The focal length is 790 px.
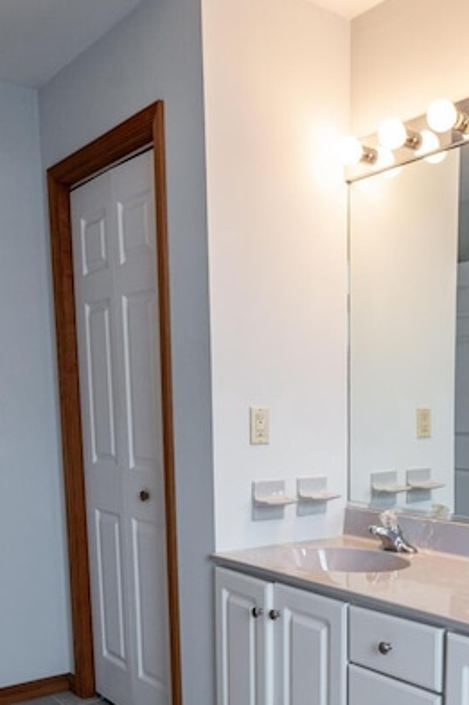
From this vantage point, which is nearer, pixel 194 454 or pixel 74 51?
pixel 194 454

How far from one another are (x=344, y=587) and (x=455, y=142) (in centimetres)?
127

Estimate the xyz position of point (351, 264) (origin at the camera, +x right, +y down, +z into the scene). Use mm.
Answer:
(372, -258, 2552)

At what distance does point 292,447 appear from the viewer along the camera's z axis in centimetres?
242

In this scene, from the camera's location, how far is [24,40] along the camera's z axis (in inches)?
117

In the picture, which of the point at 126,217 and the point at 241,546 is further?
the point at 126,217

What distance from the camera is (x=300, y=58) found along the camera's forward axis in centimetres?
254

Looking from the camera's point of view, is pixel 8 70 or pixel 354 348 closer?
pixel 354 348

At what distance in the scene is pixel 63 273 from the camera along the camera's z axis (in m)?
3.21

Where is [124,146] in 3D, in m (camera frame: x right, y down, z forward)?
(-0.31, -0.60, 2.75)

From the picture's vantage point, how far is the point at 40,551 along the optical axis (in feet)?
10.6

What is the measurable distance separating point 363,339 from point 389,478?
0.44m

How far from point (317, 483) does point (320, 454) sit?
0.09 metres

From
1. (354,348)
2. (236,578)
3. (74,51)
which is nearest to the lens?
(236,578)

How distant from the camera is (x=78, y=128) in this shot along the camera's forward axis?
10.0ft

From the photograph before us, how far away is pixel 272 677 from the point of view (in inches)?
78.1

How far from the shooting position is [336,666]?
1.78m

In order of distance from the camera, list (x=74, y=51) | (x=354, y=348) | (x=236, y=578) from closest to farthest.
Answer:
(x=236, y=578)
(x=354, y=348)
(x=74, y=51)

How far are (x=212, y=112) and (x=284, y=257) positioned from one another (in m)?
0.42

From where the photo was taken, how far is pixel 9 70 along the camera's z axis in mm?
3229

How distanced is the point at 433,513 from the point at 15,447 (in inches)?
67.7

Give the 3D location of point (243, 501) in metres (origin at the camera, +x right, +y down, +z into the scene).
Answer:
(0.03, 0.44, 2.31)

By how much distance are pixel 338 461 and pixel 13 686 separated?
1668mm
